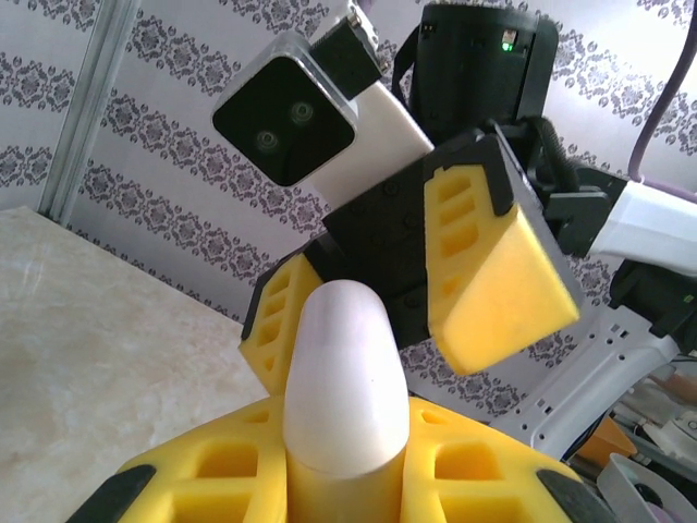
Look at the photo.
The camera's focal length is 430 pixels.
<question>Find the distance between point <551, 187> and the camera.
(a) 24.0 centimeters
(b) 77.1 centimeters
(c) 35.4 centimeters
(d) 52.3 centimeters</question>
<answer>(a)</answer>
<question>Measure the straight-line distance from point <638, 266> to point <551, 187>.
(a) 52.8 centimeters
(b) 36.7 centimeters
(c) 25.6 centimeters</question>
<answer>(c)</answer>
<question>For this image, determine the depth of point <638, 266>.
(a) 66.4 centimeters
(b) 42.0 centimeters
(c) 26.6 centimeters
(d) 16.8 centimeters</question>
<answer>(b)</answer>
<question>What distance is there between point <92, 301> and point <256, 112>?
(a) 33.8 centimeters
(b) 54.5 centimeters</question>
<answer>(b)</answer>
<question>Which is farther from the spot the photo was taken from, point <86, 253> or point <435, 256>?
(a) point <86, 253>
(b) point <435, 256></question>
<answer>(a)</answer>
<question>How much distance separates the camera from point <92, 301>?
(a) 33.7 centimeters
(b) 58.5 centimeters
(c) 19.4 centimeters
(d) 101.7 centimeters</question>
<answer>(b)</answer>
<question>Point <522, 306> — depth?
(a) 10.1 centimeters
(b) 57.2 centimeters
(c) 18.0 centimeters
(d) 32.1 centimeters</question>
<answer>(a)</answer>
